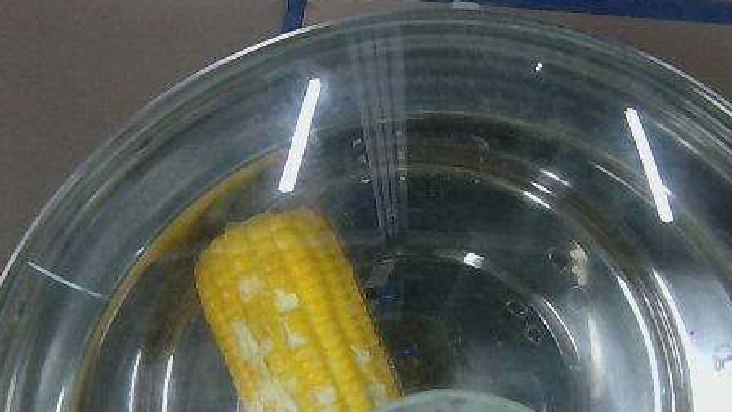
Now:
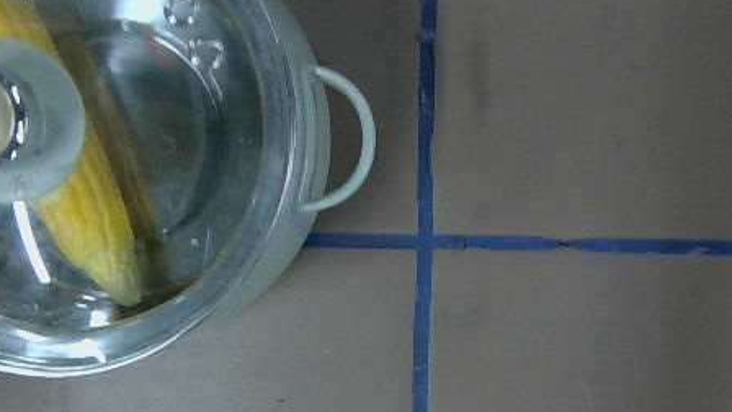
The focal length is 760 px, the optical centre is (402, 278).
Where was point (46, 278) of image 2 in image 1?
out of view
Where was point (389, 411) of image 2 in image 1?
out of view
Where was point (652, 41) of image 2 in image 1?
out of view
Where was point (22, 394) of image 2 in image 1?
out of view
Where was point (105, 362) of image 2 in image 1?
out of view
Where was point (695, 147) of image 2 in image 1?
out of view
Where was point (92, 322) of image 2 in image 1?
out of view
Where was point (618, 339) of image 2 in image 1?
out of view
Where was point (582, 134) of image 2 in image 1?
out of view
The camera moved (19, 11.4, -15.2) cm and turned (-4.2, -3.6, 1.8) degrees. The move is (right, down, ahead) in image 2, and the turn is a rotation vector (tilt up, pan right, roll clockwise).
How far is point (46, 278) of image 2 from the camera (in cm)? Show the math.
Same point in image 1: out of view, so can't triangulate
Depth: about 41.7 cm
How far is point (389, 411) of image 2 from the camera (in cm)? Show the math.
Same point in image 1: out of view, so can't triangulate
Depth: about 50.5 cm
